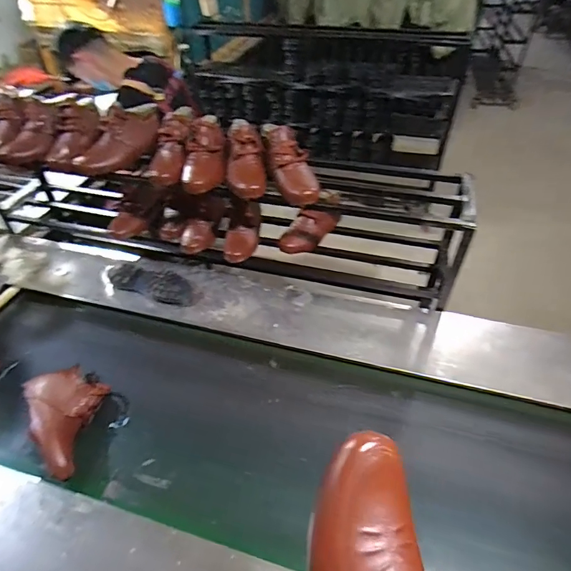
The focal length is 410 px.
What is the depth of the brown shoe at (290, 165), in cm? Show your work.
Opposite edges: (269, 124), (305, 206)
Real size parallel to the image plane ≈ 22.6 cm
Size in pixels = √((305 - 269)² + (206 - 124)²) = 90 px
Distance = focal length · real size / size in pixels = 410 · 22.6 / 90 = 103.0 cm
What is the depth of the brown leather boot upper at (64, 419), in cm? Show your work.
Opposite edges: (66, 369), (66, 479)
Real size parallel to the image plane ≈ 25.1 cm
Size in pixels = 479 - 369 = 110 px
Distance = focal length · real size / size in pixels = 410 · 25.1 / 110 = 93.6 cm
